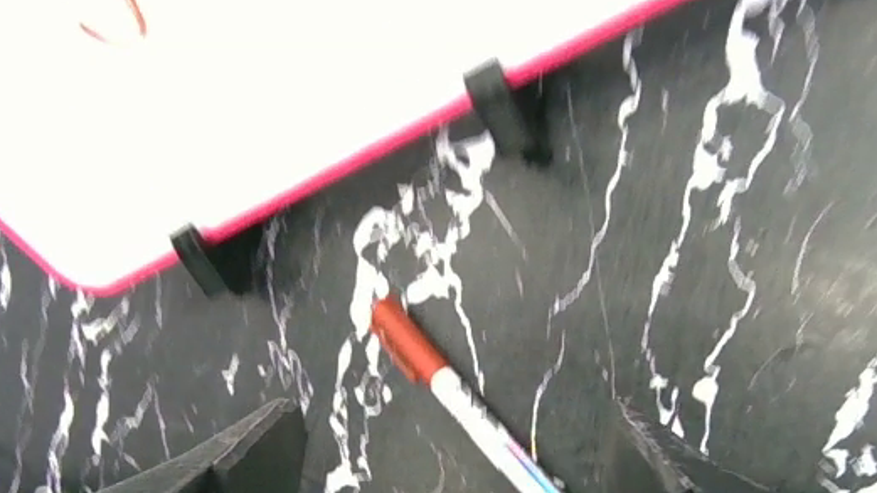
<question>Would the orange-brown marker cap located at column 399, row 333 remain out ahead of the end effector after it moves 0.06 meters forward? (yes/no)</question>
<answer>Yes</answer>
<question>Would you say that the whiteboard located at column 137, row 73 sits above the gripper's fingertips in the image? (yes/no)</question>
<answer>Yes</answer>
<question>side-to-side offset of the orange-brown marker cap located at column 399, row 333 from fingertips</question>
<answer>0.024 meters to the left</answer>
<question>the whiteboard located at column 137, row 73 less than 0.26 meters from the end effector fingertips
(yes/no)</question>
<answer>Yes</answer>
